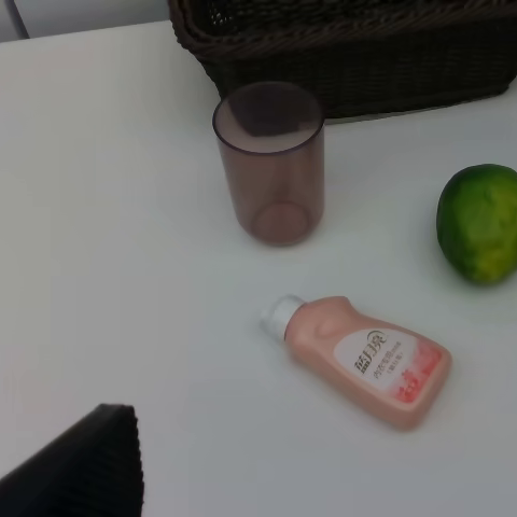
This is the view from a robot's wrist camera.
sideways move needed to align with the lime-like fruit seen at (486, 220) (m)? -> right: 0.094 meters
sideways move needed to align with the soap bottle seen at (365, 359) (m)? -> right: 0.017 meters
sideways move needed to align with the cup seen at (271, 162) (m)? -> left: 0.037 meters
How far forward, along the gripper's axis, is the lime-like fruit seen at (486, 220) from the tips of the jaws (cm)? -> 28.3 centimeters
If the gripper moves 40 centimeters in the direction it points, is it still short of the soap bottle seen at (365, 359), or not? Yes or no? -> no
